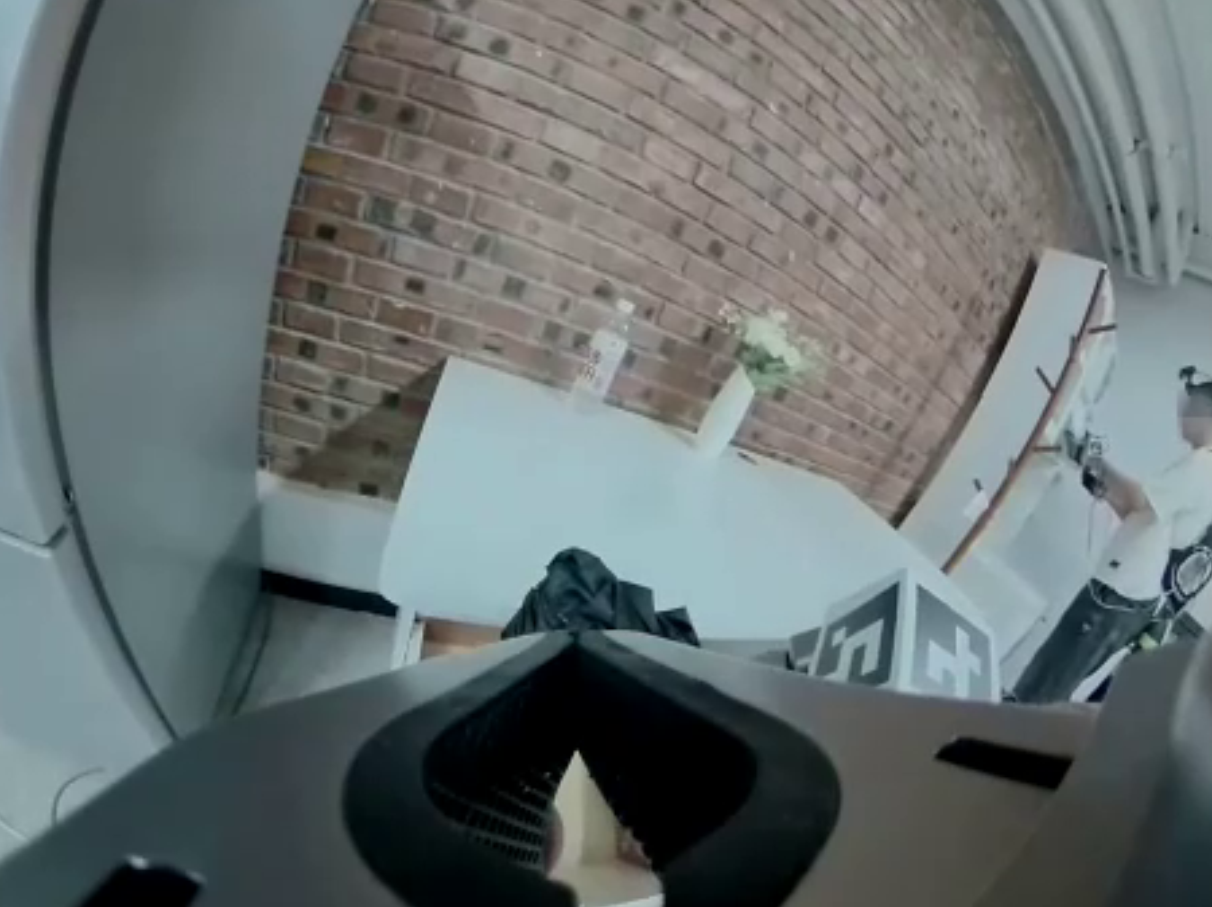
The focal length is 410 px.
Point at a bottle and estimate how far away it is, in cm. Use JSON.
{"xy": [607, 345], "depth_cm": 70.3}
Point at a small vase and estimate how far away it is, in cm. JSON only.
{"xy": [728, 413], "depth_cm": 78.8}
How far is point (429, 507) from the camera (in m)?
0.362
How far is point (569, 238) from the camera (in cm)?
72.5
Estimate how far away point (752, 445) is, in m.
1.040
